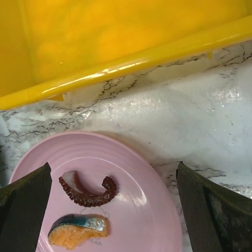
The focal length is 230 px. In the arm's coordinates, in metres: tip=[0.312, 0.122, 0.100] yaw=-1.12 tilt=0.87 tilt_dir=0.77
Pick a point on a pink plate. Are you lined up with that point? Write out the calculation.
Pink plate: pixel (144, 245)
Where the gripper would land if lowered straight down: (139, 158)
Gap right in the picture ≈ -0.001 m
Gap up in the picture ≈ -0.095 m
Picture right, in the arm's axes = (cos(yaw), sin(yaw)) = (cos(-1.12), sin(-1.12)) = (0.436, -0.900)
Picture up, in the arm's axes = (-sin(yaw), cos(yaw)) = (0.900, 0.436)
Move = gap right · picture right + gap up · picture up = -0.001 · (0.436, -0.900) + (-0.095) · (0.900, 0.436) = (-0.086, -0.041) m
New position = tip + move = (0.312, 0.122) + (-0.086, -0.041) = (0.226, 0.081) m
Length of the move = √((-0.086)² + (-0.041)²) = 0.095 m
Lined up (within 0.02 m)? 0.095 ≥ 0.02, so no
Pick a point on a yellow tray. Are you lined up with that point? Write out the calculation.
Yellow tray: pixel (110, 64)
Where the gripper would land if lowered straight down: (139, 158)
Gap right in the picture ≈ -0.011 m
Gap up in the picture ≈ 0.074 m
Picture right, in the arm's axes = (cos(yaw), sin(yaw)) = (cos(-1.12), sin(-1.12)) = (0.436, -0.900)
Picture up, in the arm's axes = (-sin(yaw), cos(yaw)) = (0.900, 0.436)
Move = gap right · picture right + gap up · picture up = -0.011 · (0.436, -0.900) + 0.074 · (0.900, 0.436) = (0.062, 0.042) m
New position = tip + move = (0.312, 0.122) + (0.062, 0.042) = (0.374, 0.164) m
Length of the move = √(0.062² + 0.042²) = 0.075 m
Lined up (within 0.02 m)? 0.075 ≥ 0.02, so no
